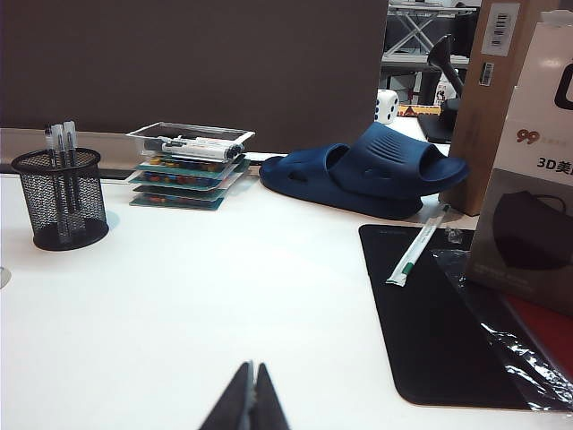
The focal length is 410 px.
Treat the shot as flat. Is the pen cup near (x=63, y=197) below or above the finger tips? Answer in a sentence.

In the shot, the pen cup near (x=63, y=197) is above the finger tips.

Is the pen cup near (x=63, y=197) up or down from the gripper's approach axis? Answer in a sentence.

In the gripper frame, the vertical direction toward the pen cup near (x=63, y=197) is down.

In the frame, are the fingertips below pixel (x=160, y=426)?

No.

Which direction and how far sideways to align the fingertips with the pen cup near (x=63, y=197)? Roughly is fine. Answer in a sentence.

Measured left/right from the fingertips, the pen cup near (x=63, y=197) sits 25 centimeters to the left.

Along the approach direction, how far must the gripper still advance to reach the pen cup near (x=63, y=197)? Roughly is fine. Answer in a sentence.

In the pointing direction, the distance still to close between the jaws and the pen cup near (x=63, y=197) is 33 centimeters.

